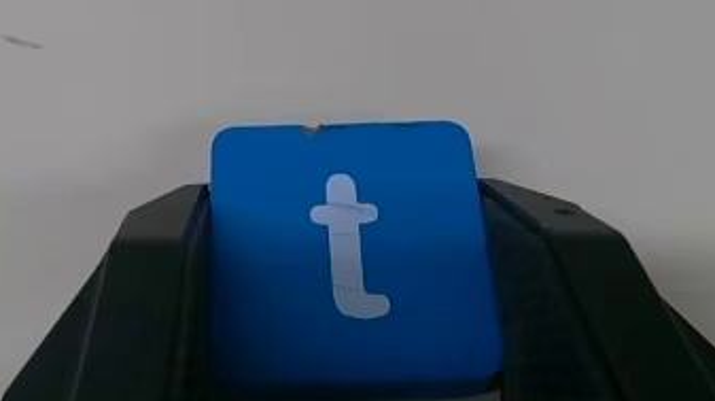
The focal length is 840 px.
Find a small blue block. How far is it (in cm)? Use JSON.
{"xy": [353, 266], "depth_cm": 8.9}
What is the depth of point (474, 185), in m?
0.092
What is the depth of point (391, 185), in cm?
9.3
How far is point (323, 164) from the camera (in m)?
0.094
